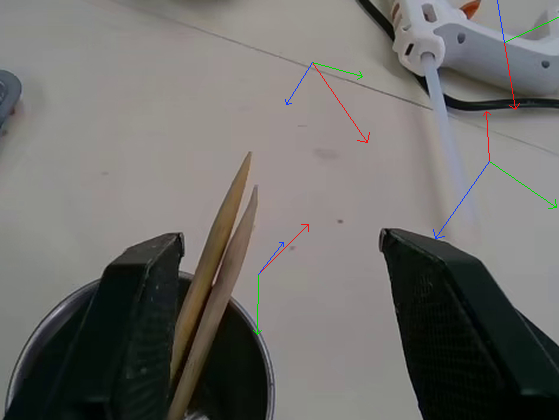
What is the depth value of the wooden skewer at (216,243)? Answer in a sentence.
I'd estimate 121 mm.
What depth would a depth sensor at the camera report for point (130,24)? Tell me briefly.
326 mm, roughly.
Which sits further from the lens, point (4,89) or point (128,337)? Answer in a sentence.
Point (4,89) is the farther one.
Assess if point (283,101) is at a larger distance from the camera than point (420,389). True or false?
true
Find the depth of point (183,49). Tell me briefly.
Approximately 318 mm.
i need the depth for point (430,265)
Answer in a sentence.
I'd say 78 mm.
